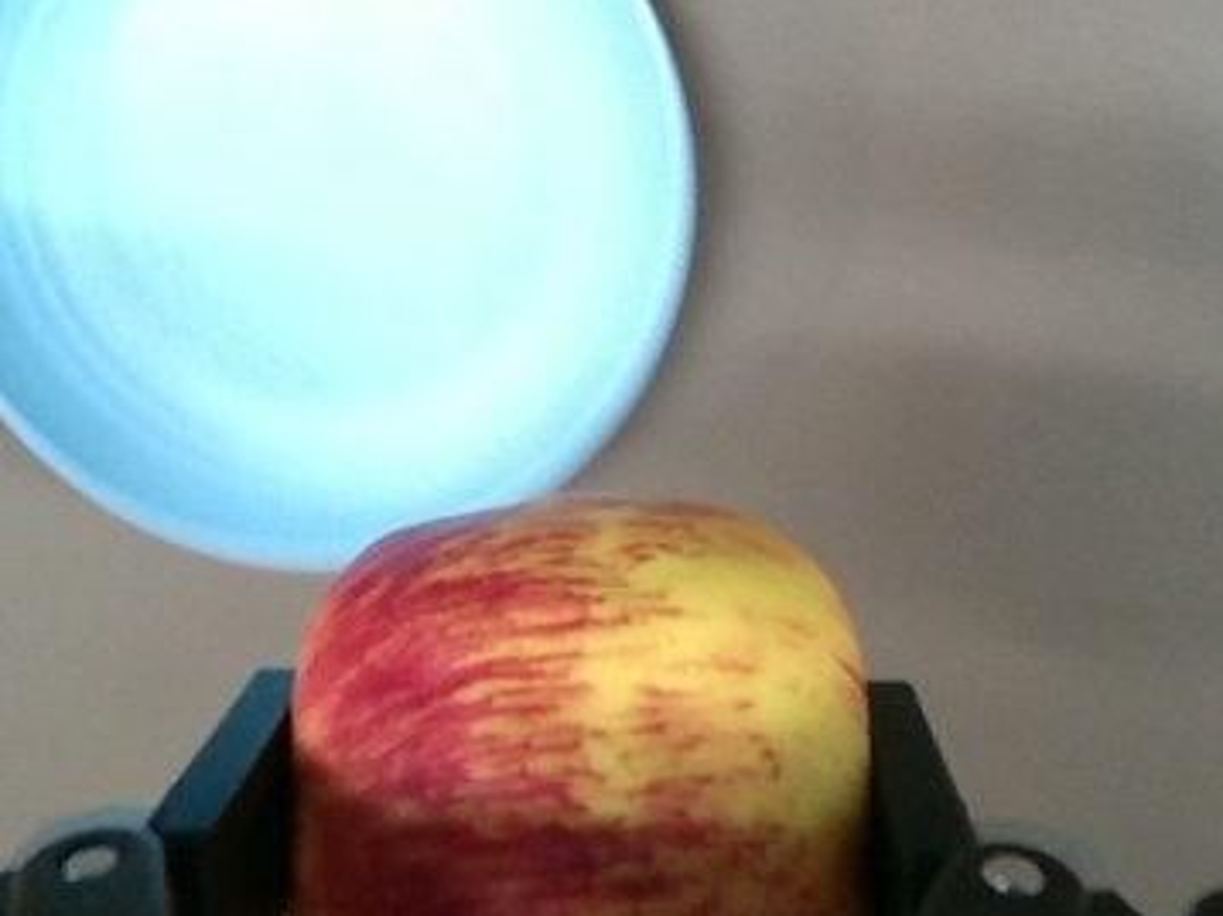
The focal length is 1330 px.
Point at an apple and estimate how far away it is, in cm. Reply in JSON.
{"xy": [582, 712], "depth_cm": 12.0}
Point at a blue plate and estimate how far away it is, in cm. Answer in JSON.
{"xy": [295, 148], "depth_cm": 34.1}
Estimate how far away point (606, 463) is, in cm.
35.8
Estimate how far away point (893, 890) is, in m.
0.128
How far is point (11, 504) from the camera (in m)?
0.370
